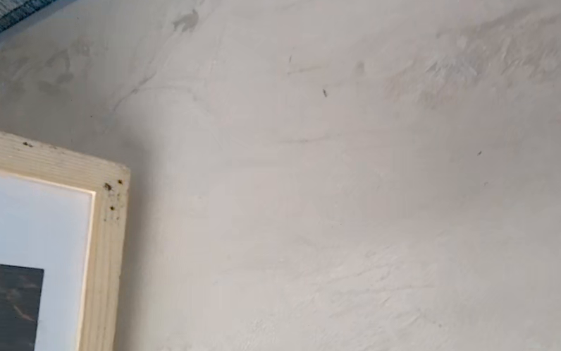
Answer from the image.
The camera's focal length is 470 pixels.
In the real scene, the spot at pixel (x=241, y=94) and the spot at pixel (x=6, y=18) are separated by 31 centimeters, point to point.
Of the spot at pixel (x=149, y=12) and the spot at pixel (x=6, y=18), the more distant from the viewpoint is the spot at pixel (x=6, y=18).
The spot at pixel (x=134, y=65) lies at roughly 38 centimeters from the camera.
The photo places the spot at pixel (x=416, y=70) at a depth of 27 centimeters.
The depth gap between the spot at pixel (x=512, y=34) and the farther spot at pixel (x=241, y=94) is 7 centimeters.
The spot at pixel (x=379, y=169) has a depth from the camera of 26 centimeters.
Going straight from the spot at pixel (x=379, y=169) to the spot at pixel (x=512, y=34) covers 9 centimeters.
